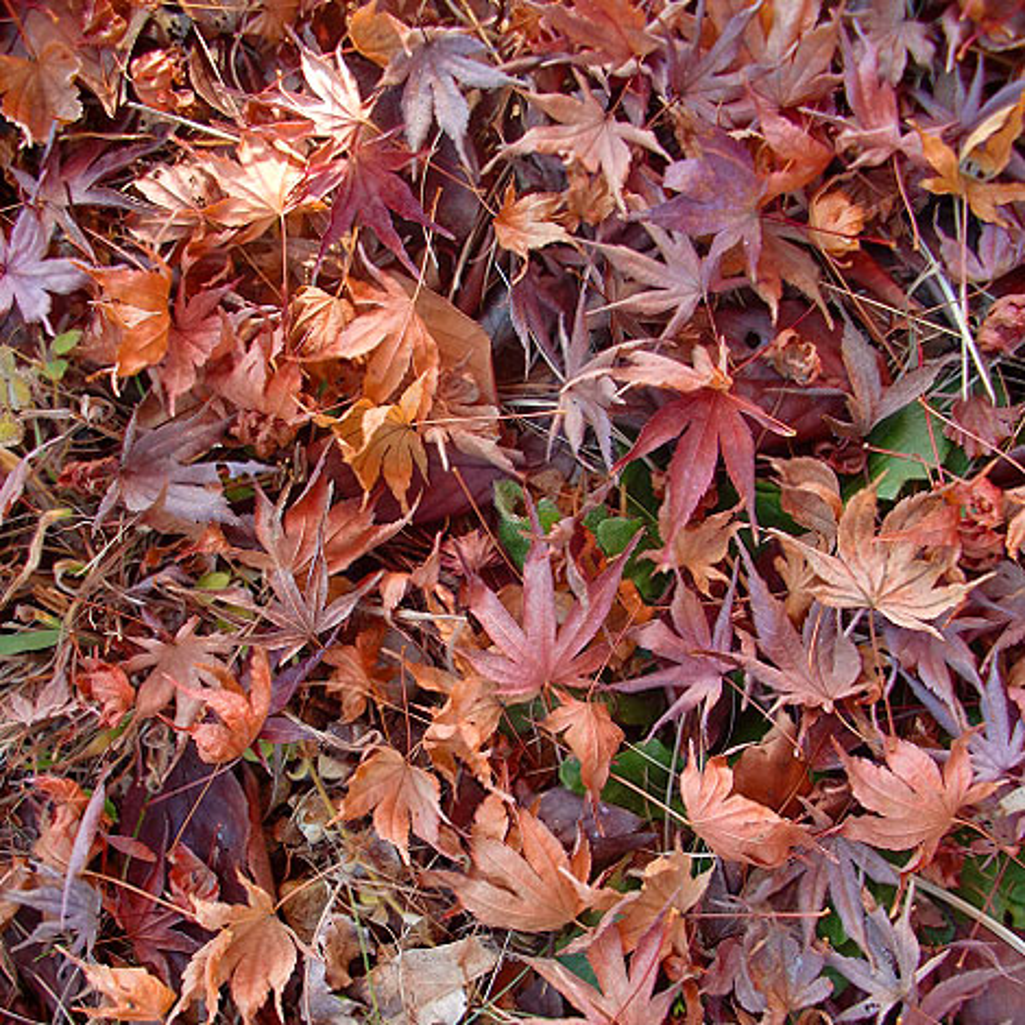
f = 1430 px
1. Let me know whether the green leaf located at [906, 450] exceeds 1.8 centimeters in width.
yes
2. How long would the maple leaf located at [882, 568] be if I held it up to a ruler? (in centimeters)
6.3
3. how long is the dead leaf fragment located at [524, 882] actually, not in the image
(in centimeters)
6.0
